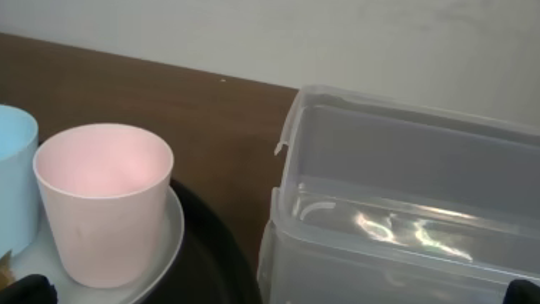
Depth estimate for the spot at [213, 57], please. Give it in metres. 0.626
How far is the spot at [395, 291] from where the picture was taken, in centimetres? 23.2
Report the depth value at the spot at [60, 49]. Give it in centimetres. 63.8
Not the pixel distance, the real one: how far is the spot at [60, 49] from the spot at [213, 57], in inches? 8.4
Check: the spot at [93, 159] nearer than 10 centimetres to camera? nope
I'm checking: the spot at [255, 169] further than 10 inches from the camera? yep
